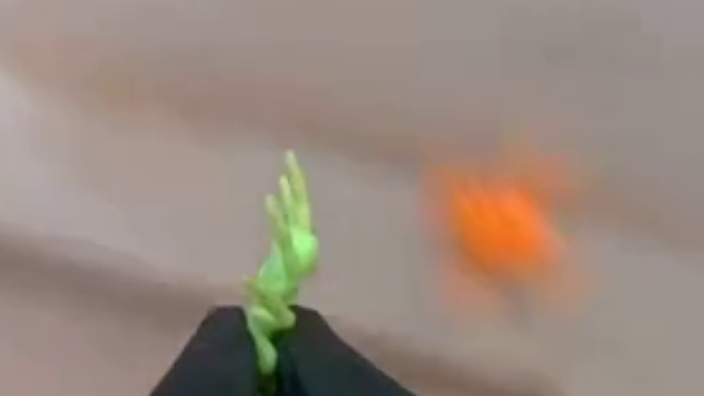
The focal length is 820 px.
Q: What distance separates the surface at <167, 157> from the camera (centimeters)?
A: 16.8 cm
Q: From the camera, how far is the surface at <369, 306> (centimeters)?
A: 18.3 cm
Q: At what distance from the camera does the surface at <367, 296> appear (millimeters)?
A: 181 mm
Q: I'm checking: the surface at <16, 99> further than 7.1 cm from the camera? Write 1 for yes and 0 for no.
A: 1
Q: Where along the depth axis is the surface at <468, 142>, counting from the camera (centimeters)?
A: 16.9 cm
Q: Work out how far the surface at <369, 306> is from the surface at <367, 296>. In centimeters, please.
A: 0.3 cm
